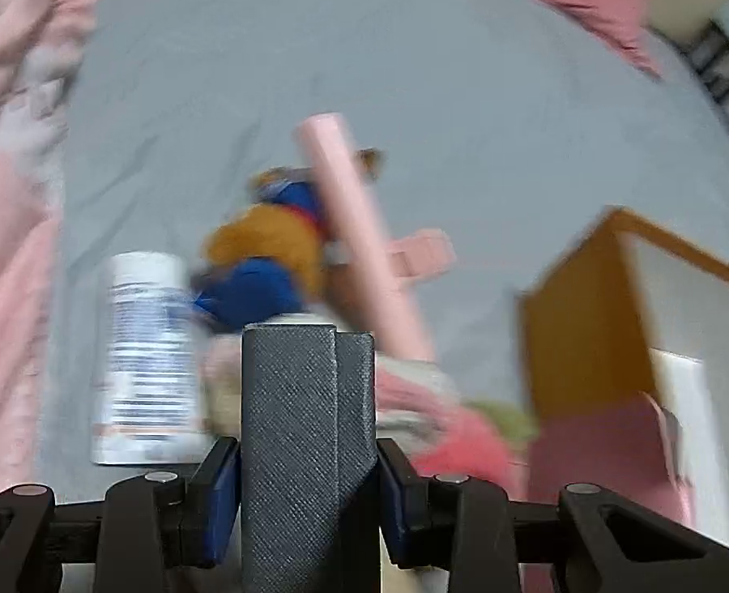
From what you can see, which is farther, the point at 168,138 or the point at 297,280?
the point at 168,138

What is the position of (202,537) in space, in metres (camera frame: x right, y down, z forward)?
(-0.028, 0.042, 0.097)

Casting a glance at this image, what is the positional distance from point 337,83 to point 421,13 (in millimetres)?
260

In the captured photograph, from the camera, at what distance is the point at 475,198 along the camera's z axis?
51.6 cm

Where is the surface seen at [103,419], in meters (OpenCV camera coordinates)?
(-0.129, 0.061, 0.275)

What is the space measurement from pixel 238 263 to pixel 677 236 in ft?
0.970

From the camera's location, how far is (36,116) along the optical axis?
299 mm

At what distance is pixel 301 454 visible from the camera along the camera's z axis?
131mm

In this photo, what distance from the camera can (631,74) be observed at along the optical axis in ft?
3.123

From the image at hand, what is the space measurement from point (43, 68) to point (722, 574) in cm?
39.0

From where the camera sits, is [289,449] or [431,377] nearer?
[289,449]

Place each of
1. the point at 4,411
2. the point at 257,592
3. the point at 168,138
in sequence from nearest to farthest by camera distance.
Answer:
the point at 257,592, the point at 4,411, the point at 168,138

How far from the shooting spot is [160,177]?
38.8 centimetres

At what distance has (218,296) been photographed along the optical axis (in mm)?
323

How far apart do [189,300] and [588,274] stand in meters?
0.256

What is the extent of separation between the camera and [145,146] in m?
0.398

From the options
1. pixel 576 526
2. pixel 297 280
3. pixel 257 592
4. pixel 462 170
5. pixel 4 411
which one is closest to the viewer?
pixel 576 526

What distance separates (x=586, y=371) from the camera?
35.5cm

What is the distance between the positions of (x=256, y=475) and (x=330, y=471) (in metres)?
0.016

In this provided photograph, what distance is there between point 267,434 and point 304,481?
14mm

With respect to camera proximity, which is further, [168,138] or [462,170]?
[462,170]

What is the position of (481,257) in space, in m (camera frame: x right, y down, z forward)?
(0.093, -0.031, 0.473)

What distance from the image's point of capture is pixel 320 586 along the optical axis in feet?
0.406
